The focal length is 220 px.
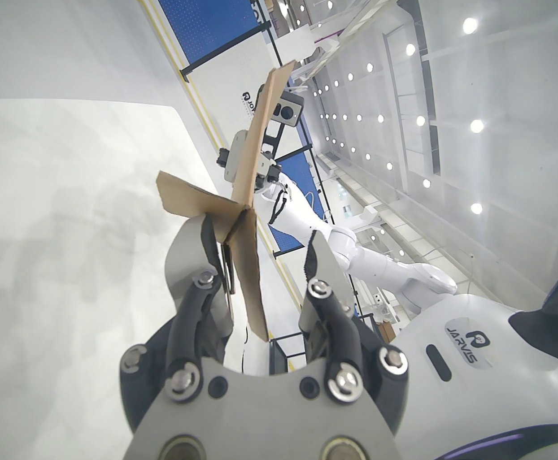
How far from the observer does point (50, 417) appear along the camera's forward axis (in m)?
0.14

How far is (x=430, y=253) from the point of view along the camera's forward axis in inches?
185.20

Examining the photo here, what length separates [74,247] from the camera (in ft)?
0.71

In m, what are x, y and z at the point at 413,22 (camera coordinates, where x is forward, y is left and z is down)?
(3.388, -2.214, -3.404)

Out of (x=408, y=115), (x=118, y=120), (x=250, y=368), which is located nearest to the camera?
(x=118, y=120)

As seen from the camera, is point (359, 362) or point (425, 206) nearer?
point (359, 362)

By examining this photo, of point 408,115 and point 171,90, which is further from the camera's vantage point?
point 408,115

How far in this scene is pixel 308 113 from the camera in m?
5.94

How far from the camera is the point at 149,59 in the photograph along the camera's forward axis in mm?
1842

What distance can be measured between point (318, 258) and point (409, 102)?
535.9cm

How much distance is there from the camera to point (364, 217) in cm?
578.1

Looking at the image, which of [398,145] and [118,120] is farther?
[398,145]

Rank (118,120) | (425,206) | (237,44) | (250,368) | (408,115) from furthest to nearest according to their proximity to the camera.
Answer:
1. (425,206)
2. (408,115)
3. (237,44)
4. (250,368)
5. (118,120)

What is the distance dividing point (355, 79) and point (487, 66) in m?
3.18

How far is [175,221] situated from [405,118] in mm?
5330

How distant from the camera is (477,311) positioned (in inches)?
16.16

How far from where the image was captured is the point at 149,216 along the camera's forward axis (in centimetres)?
35.7

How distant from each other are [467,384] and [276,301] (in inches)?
105.01

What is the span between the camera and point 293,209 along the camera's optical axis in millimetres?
455

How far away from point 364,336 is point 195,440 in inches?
2.33

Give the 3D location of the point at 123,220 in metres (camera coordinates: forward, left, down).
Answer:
(0.298, 0.228, -0.014)

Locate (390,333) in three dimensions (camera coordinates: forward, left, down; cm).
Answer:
(185.7, -97.7, 90.4)

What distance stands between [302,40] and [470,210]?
14.626ft
